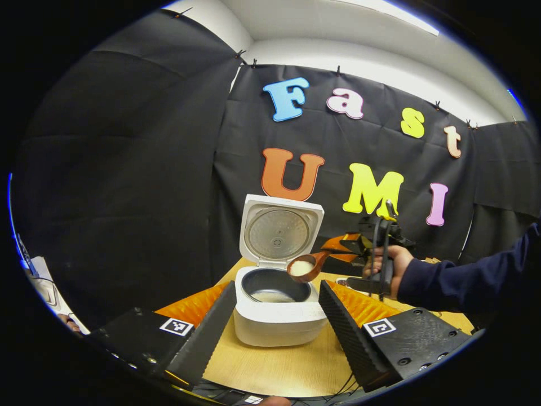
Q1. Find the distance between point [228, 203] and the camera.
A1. Approximately 90.1 centimetres.

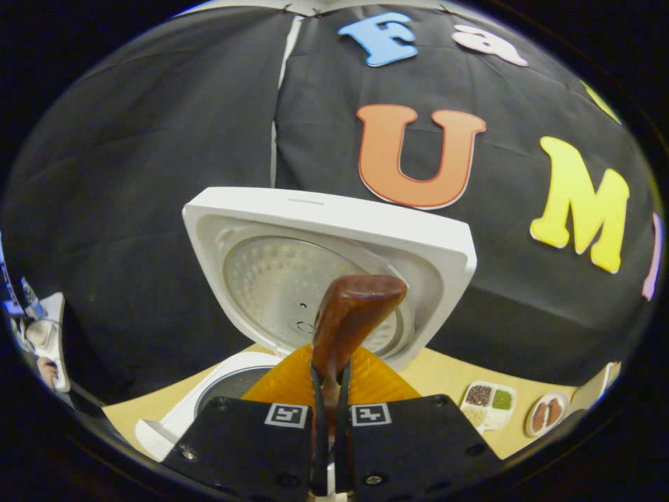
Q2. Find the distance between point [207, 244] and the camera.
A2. Approximately 18.9 centimetres.

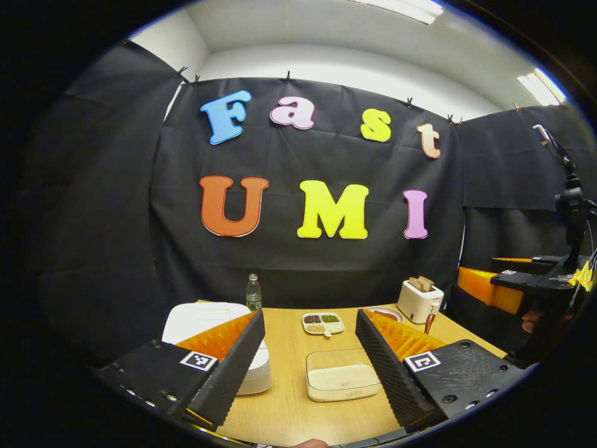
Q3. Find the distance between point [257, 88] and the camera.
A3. Approximately 77.2 centimetres.

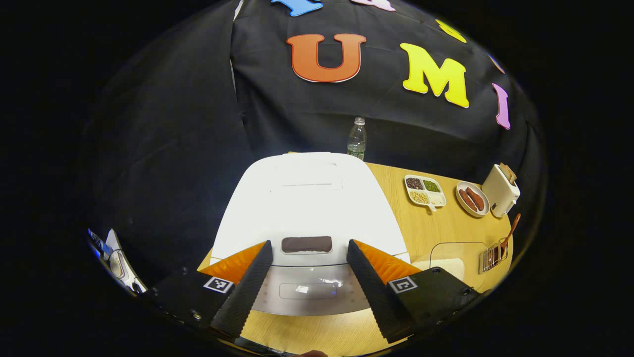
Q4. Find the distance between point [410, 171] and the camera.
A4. Approximately 53.7 centimetres.

